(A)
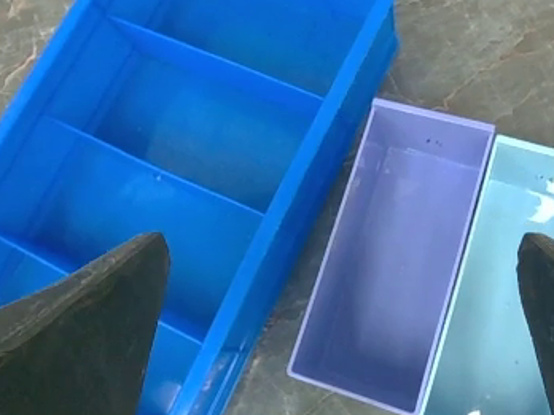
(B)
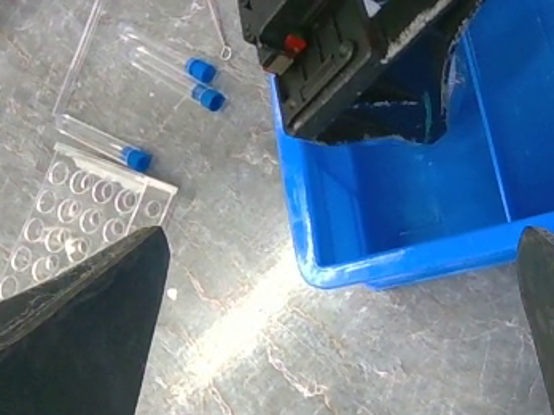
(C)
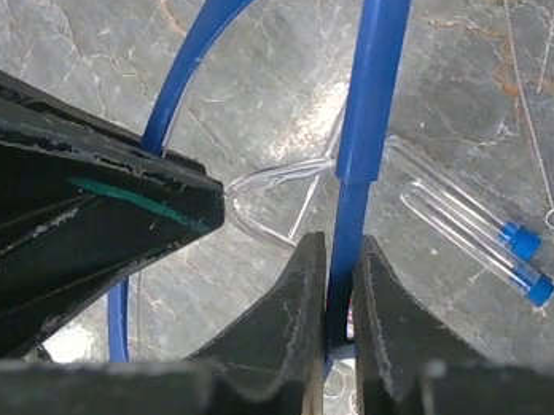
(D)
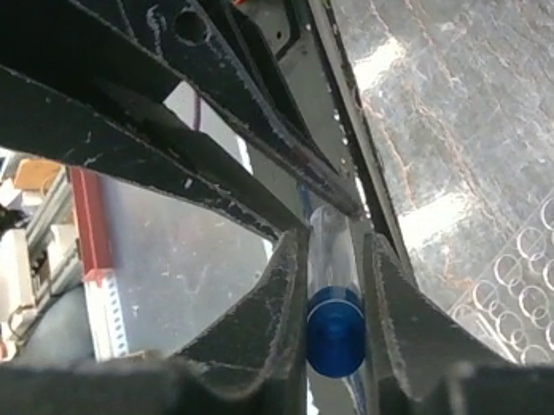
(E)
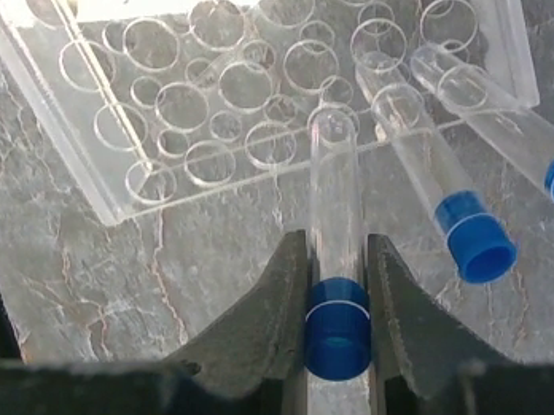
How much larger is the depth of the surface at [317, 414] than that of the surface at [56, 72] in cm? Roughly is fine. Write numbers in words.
eight centimetres

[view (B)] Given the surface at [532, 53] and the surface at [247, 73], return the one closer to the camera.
the surface at [532, 53]

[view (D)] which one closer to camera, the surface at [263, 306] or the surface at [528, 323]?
the surface at [263, 306]

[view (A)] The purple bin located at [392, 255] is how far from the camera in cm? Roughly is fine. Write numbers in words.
forty-one centimetres

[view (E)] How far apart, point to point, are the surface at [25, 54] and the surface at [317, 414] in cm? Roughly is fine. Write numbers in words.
nineteen centimetres

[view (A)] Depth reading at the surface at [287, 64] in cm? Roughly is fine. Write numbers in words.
forty-six centimetres

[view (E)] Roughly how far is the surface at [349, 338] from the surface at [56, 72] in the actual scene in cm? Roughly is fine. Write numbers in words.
fifteen centimetres

